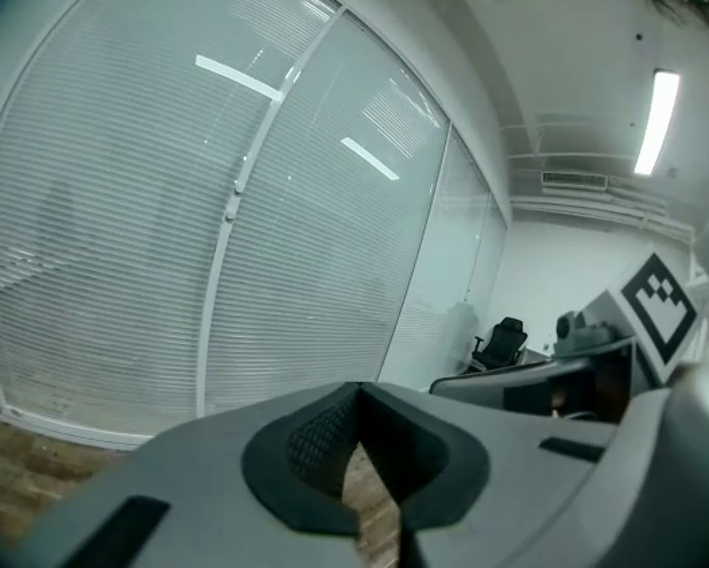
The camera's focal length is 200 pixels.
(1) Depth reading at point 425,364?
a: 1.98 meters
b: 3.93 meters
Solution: a
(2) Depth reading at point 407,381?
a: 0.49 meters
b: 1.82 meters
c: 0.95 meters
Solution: b
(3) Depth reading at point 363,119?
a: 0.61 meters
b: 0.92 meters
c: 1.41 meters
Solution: b
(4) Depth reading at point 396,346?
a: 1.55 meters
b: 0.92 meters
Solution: a
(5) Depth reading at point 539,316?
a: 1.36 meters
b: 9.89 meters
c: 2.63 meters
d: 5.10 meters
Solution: c
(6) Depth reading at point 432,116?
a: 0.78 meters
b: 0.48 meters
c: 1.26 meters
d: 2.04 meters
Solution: c
